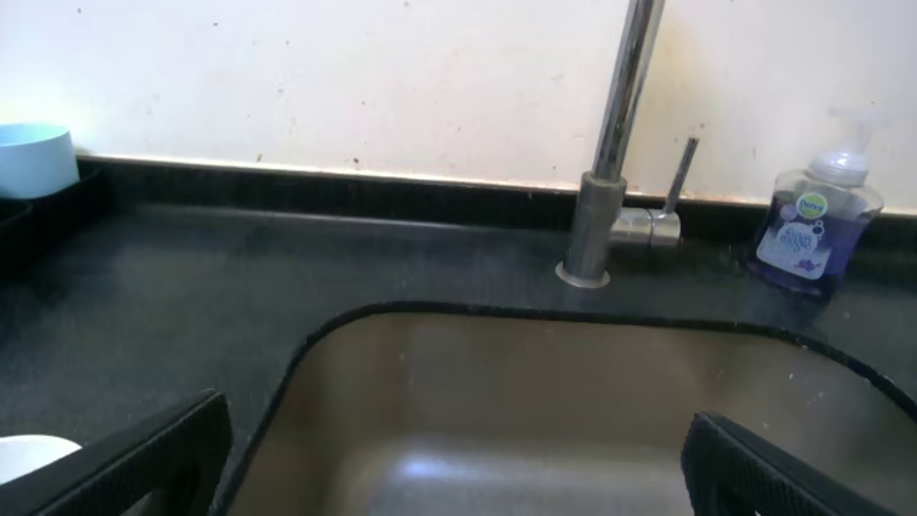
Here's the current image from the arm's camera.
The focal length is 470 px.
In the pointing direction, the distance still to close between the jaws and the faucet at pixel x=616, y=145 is 299mm.
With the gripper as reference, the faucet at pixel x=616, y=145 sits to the right.
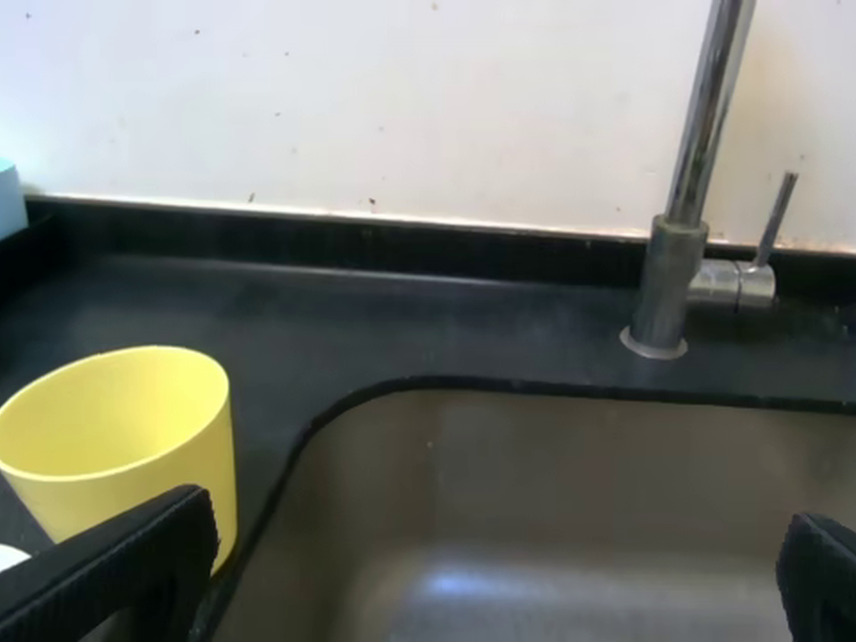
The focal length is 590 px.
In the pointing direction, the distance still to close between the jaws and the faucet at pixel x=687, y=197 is 300mm.
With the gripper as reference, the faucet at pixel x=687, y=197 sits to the right.
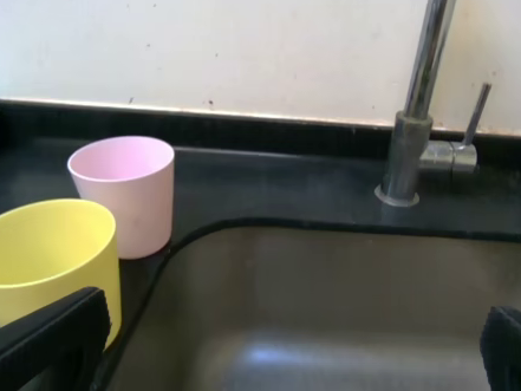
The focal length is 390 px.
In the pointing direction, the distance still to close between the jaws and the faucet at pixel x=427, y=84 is 300mm.
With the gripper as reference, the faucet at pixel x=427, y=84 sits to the right.
